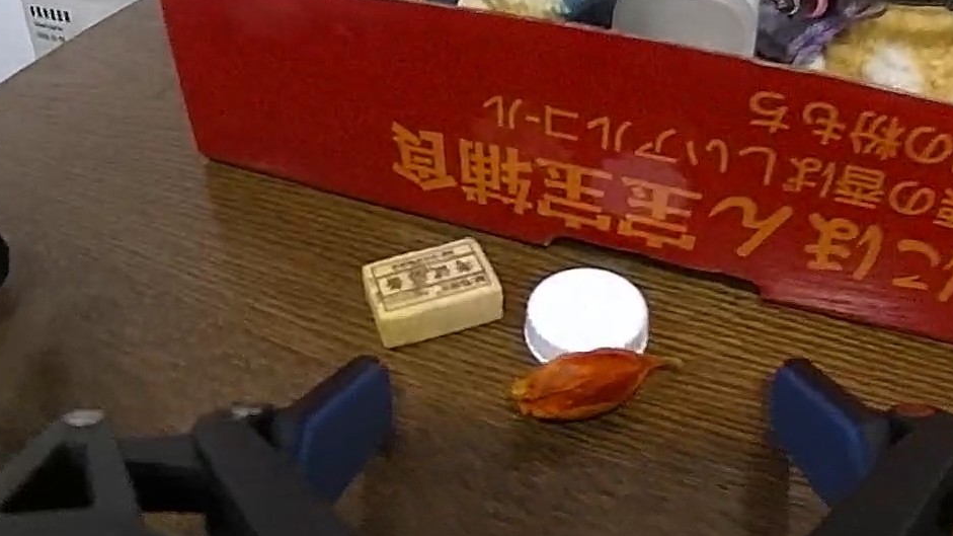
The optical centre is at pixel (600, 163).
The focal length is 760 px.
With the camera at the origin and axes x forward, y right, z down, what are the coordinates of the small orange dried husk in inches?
6.2, 0.0, 1.6

